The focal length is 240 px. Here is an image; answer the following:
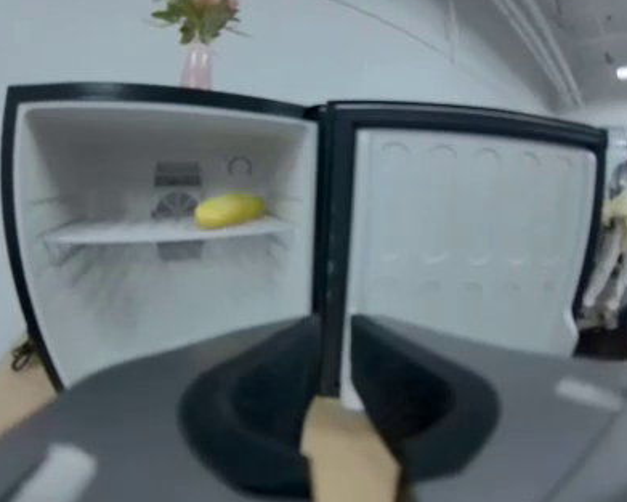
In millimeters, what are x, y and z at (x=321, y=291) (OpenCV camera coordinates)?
(11, 56, 339)

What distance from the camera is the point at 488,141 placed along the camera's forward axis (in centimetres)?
23.1

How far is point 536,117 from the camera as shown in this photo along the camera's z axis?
19.6 centimetres

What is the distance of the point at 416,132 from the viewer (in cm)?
25.0

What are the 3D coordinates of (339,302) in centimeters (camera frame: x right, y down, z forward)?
(3.3, 6.9, 32.4)

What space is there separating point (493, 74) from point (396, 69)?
1.43m

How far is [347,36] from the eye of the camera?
3.029 feet

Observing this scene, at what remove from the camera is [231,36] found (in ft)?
2.37

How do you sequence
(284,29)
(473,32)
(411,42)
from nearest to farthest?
(284,29) → (411,42) → (473,32)

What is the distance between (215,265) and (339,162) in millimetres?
348

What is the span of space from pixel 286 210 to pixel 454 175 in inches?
10.27

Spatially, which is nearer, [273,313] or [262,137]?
[262,137]

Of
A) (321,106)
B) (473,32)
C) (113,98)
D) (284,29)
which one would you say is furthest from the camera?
(473,32)

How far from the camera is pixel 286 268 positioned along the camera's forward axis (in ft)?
1.38

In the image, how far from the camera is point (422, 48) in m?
1.14

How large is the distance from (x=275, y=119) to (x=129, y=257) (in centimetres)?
38.2

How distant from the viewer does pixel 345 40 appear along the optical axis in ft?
3.04

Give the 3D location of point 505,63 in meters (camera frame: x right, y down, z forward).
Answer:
(2.059, -1.891, 1.601)

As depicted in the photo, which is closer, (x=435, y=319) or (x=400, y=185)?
(x=400, y=185)

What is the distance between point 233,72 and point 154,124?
76.8 cm

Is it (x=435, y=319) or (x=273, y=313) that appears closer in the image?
(x=435, y=319)

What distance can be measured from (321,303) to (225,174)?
0.31 meters

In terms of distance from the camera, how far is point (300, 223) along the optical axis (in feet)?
1.16
